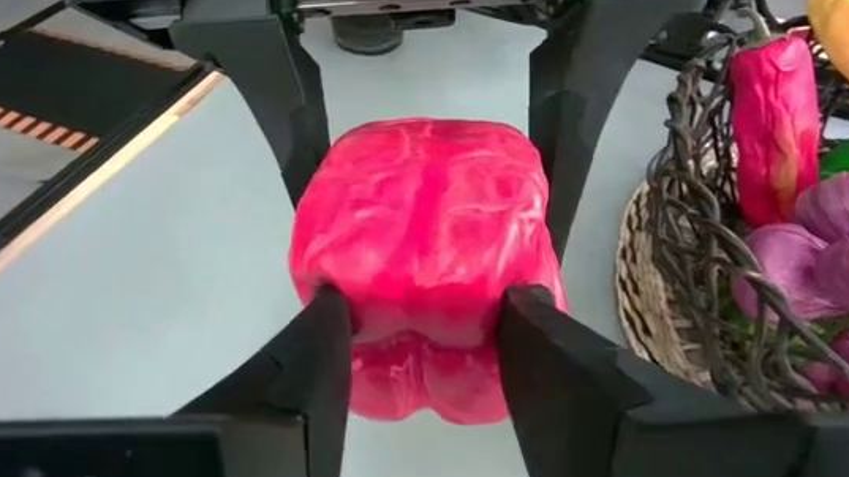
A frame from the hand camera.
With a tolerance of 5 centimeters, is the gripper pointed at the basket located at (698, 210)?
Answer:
no
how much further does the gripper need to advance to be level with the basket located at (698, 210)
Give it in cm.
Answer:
10.0 centimeters
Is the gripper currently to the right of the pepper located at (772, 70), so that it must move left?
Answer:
no
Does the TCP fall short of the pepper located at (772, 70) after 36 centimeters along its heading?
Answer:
no
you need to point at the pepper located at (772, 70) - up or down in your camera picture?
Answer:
up
